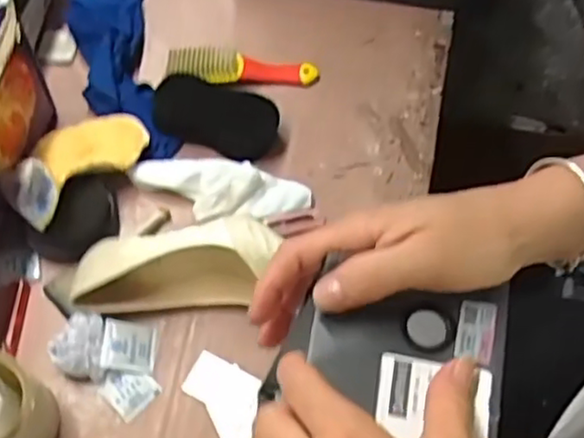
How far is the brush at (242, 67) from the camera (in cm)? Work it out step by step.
Edges: (167, 62), (320, 73)
Actual span across the line of sight ~ 16.1 cm
Span in pixels = sqrt((320 - 167)**2 + (73 - 62)**2) = 153 px
Focal length ~ 680 px
Depth = focal length * actual span / span in pixels = 680 * 16.1 / 153 = 71.6 cm
